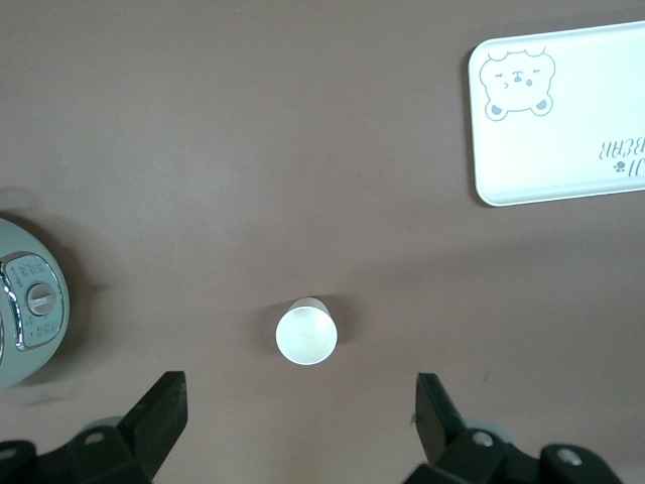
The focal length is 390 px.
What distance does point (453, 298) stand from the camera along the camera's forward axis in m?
0.572

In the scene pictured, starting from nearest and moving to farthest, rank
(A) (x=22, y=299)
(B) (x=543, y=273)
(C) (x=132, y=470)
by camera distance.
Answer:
(C) (x=132, y=470), (A) (x=22, y=299), (B) (x=543, y=273)

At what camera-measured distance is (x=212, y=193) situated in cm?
55.0

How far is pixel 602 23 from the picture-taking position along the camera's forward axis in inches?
20.49

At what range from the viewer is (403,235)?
0.558 m

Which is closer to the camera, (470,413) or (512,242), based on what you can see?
(512,242)

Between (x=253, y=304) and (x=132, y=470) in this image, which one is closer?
(x=132, y=470)

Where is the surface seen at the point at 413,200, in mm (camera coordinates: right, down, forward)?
(124, -65, 551)

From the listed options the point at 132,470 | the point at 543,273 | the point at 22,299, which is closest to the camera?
the point at 132,470

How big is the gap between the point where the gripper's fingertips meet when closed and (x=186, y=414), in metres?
0.047

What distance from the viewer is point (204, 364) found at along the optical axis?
586 mm

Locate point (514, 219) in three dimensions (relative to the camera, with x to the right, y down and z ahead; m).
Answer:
(0.270, -0.039, 0.555)

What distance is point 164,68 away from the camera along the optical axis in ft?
1.725

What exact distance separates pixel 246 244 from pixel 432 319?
0.963 feet

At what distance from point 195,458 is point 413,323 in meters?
0.402

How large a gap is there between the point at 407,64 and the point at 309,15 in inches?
5.74

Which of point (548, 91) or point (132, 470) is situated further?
point (548, 91)

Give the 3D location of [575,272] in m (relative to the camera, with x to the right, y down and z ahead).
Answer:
(0.366, 0.039, 0.566)

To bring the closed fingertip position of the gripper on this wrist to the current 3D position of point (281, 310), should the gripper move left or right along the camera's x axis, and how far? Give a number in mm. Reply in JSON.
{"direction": "left", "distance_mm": 54}

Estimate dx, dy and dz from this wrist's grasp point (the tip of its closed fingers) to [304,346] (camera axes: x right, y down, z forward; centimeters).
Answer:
(-1.6, 6.3, 32.7)

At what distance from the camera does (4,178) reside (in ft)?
1.792

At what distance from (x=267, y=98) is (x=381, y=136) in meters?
0.164

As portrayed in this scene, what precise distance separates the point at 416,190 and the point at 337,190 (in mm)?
112

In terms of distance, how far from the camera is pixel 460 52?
524mm

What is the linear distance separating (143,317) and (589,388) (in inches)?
26.86

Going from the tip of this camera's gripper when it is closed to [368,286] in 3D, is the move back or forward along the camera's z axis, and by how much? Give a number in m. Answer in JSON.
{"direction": "forward", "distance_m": 0.405}

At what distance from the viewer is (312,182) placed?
0.548 m
